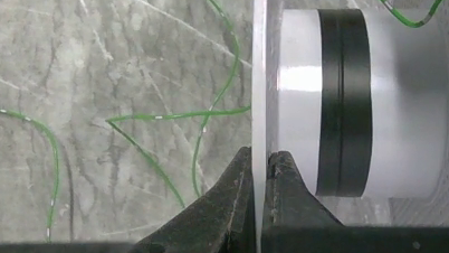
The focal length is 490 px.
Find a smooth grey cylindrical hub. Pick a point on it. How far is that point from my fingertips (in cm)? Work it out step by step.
Where the fingertips would meet: pixel (267, 165), depth ≈ 14.9 cm
Smooth grey cylindrical hub: pixel (364, 72), depth ≈ 17.3 cm
Ahead = object depth - fingertip depth = 17.3 - 14.9 = 2.4 cm
Right of the fingertips ≈ 3.4 cm
Down from the fingertips ≈ -3.0 cm
Straight-line distance = sqrt(ahead^2 + right^2 + down^2) = sqrt(2.4^2 + 3.4^2 + (-3.0)^2) = 5.1 cm
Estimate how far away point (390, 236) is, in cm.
3.4
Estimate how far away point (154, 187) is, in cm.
28.1
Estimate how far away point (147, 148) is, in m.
0.28
